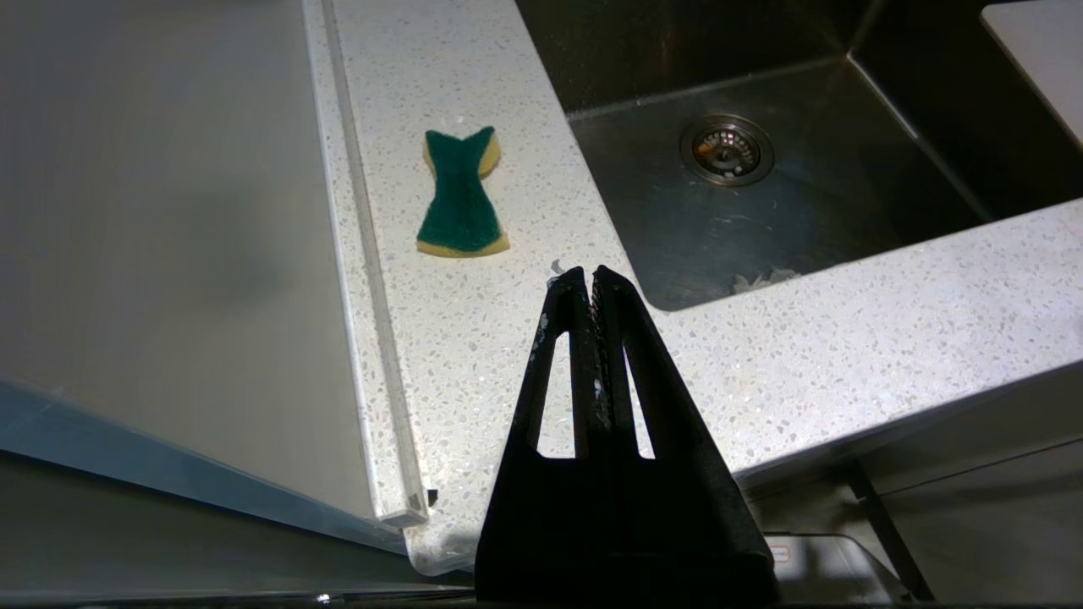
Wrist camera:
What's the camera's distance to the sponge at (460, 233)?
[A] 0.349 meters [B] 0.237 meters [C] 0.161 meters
[A]
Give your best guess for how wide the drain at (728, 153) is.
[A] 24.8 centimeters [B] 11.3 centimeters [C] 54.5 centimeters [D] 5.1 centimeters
[B]
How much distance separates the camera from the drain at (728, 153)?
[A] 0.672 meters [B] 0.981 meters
[A]
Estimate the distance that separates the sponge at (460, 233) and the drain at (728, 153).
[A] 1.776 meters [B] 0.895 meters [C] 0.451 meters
[C]
